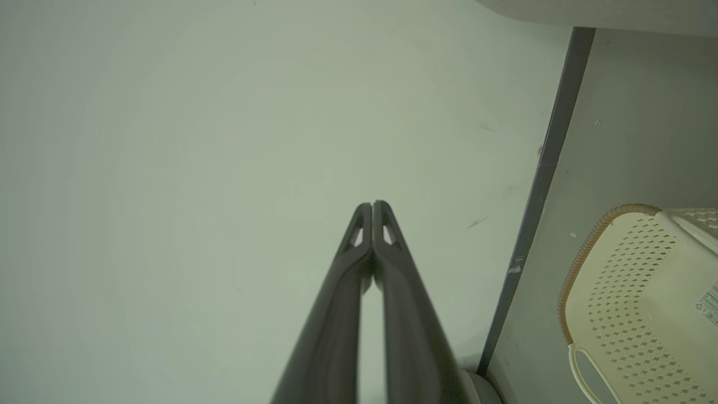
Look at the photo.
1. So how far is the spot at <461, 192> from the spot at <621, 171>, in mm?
About 293 mm, straight-line.
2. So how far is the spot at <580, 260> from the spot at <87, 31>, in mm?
About 811 mm, straight-line.
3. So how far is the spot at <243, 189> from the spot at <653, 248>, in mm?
About 692 mm, straight-line.
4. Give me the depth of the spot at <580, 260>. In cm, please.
I'd estimate 42 cm.
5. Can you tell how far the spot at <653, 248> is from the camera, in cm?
39 cm, roughly.
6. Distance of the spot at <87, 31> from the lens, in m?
Estimated at 0.37 m.
